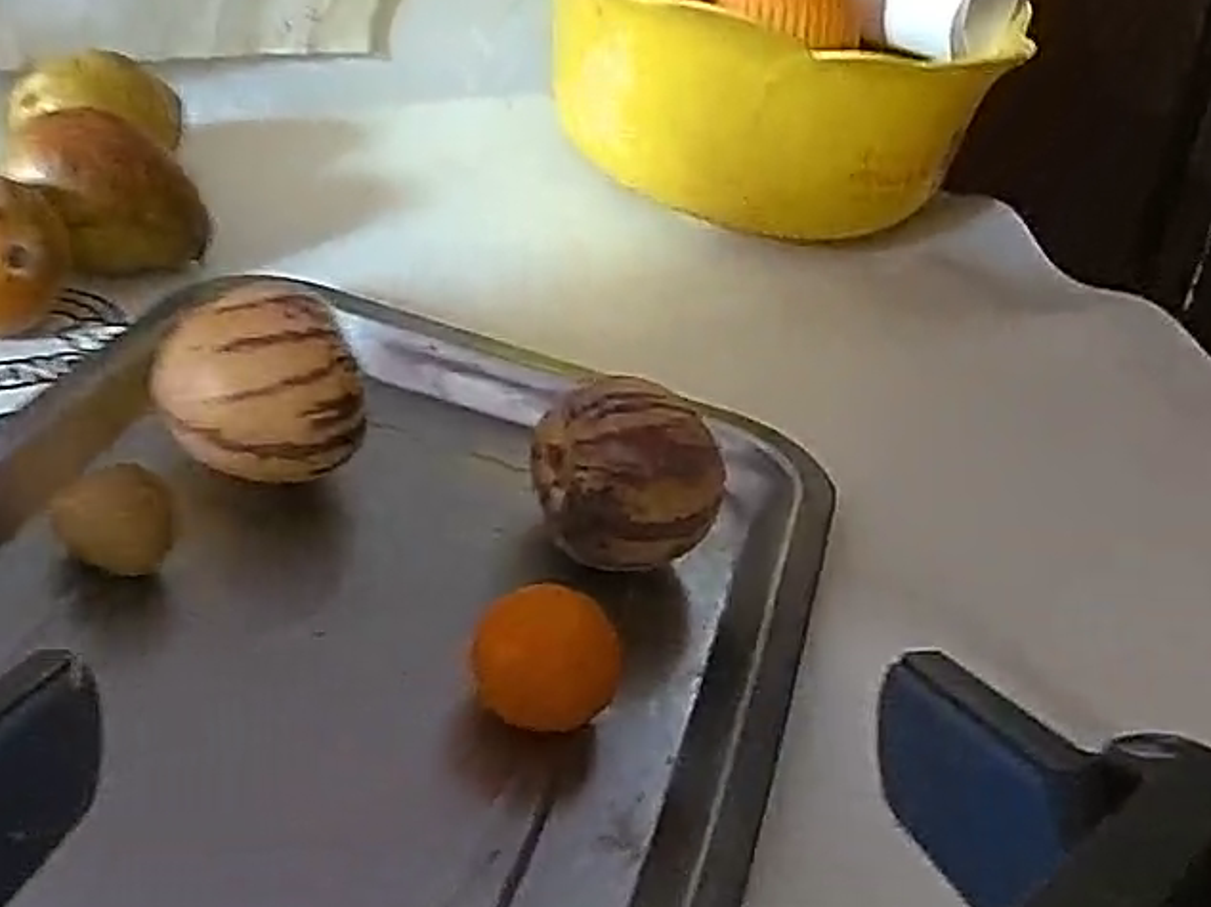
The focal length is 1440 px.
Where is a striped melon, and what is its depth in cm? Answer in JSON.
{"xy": [256, 379], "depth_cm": 35.1}
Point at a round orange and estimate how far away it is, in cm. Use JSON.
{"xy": [543, 646], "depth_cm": 30.1}
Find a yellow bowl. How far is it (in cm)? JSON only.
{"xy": [722, 121], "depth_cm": 51.7}
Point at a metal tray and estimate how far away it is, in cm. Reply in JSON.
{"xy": [308, 852], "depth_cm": 26.8}
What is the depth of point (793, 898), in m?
0.274
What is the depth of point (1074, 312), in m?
0.556
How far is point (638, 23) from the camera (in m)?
0.507
